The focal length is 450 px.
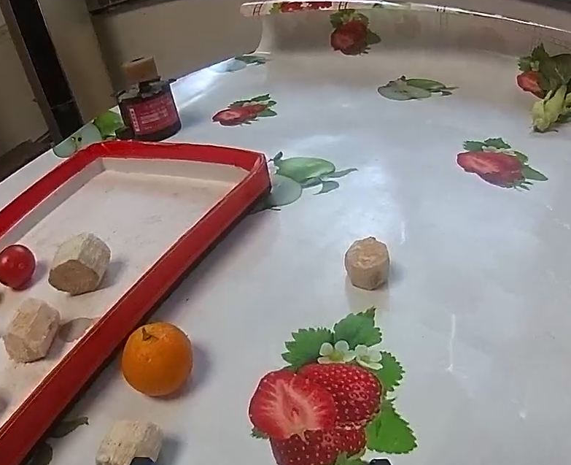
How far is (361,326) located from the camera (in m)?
0.219

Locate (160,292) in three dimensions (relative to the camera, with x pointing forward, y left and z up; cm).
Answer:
(24.1, 7.0, -3.2)

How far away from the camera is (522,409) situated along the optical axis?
0.169 meters

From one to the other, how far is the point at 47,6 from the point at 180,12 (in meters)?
0.578

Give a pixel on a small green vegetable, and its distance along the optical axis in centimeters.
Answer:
(557,102), 39.5 centimeters

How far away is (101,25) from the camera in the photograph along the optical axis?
1963 mm

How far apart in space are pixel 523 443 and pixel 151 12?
2.069m

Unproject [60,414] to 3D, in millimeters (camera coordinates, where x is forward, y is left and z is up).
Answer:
(196, 117, -88)

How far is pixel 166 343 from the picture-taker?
0.192 meters

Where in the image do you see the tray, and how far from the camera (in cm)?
(189, 244), 25.5 cm

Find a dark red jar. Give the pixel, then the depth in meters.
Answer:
[149,106], 0.441 meters

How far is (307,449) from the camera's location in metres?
0.168

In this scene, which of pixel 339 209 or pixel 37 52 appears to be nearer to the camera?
pixel 339 209

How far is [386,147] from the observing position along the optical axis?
14.73 inches

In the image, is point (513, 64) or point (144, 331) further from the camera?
point (513, 64)

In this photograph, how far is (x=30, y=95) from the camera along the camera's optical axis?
76.69 inches

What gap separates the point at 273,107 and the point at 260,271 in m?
0.276

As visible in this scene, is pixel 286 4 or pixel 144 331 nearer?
pixel 144 331

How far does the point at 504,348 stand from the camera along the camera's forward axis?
197mm

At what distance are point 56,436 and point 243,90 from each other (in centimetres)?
46.9
